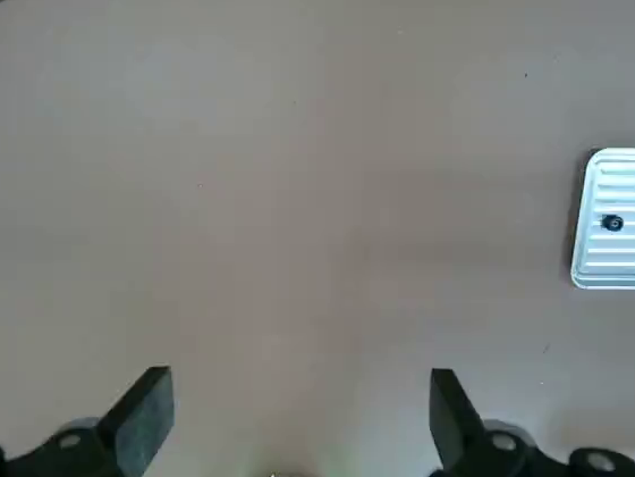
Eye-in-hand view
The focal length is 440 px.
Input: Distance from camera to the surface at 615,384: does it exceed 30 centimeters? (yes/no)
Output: yes
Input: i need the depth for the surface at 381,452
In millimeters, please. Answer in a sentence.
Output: The range from the camera to the surface at 381,452 is 702 millimeters.
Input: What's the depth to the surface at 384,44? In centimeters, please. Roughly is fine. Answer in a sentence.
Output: The surface at 384,44 has a depth from the camera of 55 centimeters.
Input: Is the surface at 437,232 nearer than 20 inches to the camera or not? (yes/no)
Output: no
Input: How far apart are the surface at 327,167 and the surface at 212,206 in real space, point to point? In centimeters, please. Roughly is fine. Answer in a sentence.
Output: The surface at 212,206 lies at a distance from the surface at 327,167 of about 16 centimeters.
